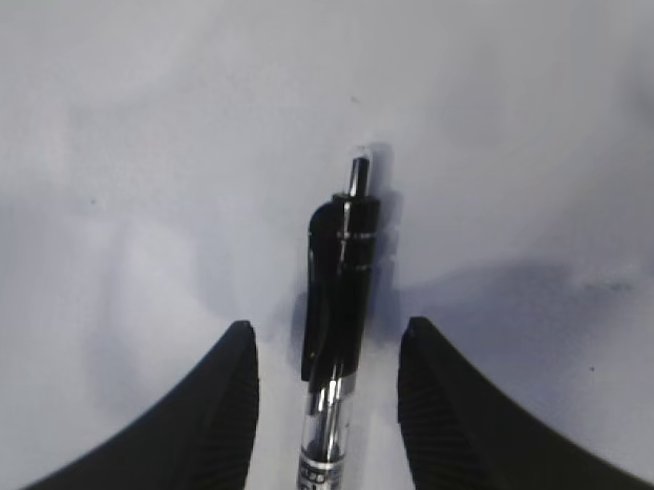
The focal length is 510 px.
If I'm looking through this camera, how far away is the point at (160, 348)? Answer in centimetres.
It's roughly 14.2 cm from the lens.
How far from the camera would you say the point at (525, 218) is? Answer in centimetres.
12.0 cm.
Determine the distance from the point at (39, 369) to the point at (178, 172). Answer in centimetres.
Roughly 7.3 cm.
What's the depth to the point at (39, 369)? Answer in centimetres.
It's about 15.0 cm away.
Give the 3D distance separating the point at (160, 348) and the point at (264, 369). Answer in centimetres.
~2.9 cm
